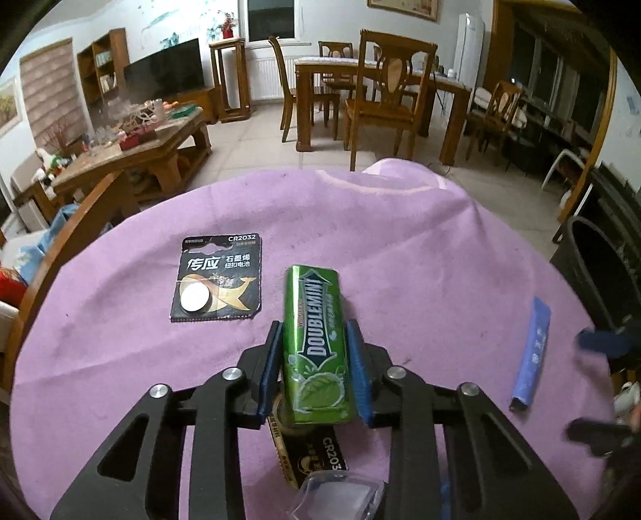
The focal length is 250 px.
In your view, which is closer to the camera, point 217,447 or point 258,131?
point 217,447

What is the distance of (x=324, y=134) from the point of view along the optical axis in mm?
2123

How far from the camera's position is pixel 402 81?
1.057 m

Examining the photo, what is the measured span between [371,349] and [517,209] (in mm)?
2259

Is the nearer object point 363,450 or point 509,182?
point 363,450

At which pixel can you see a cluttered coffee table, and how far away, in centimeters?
(132, 136), 113.4 centimeters

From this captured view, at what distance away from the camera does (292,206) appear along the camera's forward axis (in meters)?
0.186

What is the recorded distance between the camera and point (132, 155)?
42.91 inches

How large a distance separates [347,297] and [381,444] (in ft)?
0.280

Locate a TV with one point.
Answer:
[164, 68]

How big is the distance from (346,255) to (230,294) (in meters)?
0.078

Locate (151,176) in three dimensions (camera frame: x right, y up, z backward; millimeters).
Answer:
(-1150, 642, -1376)

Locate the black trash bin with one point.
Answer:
(600, 267)

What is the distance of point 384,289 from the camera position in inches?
5.82

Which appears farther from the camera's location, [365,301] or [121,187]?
[121,187]

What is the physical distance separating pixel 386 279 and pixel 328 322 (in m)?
0.059

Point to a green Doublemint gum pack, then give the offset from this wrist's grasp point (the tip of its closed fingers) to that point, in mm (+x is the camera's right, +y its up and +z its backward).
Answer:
(317, 345), offset (1, 2, 29)

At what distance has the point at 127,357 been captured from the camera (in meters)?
0.113

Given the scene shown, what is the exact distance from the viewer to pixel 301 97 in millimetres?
1522

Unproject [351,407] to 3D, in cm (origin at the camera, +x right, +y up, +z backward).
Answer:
(1.5, -5.8, -9.0)

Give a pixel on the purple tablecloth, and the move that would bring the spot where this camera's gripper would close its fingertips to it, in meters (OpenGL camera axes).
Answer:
[420, 247], offset (0.076, 0.049, -0.037)

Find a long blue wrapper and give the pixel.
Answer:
[533,354]

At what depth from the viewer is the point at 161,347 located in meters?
0.120
